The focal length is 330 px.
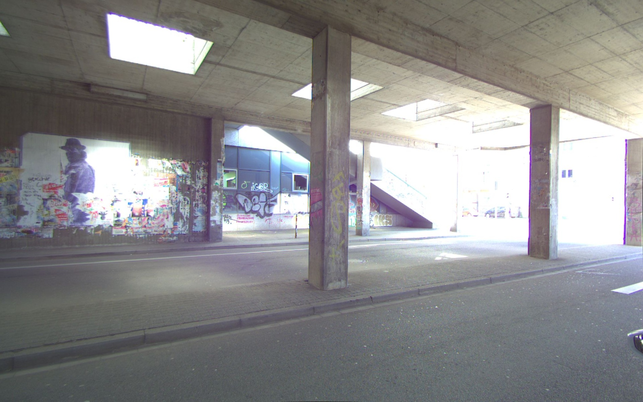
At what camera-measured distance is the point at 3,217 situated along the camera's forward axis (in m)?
9.41

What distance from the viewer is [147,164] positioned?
37.0ft

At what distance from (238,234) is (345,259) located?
22.6 ft

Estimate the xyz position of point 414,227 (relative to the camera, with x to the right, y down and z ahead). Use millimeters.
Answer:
(5404, 1370, 19727)

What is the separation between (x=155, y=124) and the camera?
11.4 meters

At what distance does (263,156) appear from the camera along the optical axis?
56.1ft

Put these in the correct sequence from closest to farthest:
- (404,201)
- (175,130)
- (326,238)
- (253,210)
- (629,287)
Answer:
(326,238)
(629,287)
(175,130)
(253,210)
(404,201)

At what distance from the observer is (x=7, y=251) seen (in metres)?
9.08

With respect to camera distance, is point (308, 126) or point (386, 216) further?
point (386, 216)

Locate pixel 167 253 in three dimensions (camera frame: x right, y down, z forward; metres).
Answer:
(-4.48, 1.38, 9.46)

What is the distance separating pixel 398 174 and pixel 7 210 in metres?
19.0

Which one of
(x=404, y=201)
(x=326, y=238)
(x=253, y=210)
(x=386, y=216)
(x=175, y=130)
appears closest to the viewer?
(x=326, y=238)

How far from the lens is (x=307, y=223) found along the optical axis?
556 centimetres

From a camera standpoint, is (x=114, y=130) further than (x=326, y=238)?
Yes

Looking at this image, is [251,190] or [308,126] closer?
[308,126]

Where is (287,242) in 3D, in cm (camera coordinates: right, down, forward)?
(-139, 145, 1267)

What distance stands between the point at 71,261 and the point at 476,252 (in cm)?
1082

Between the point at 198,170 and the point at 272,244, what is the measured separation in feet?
12.4

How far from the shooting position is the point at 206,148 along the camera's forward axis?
40.3 ft

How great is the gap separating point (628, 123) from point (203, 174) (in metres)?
15.7

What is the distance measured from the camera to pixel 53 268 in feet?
23.1

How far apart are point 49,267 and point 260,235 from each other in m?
7.49

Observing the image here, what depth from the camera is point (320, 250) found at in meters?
5.24
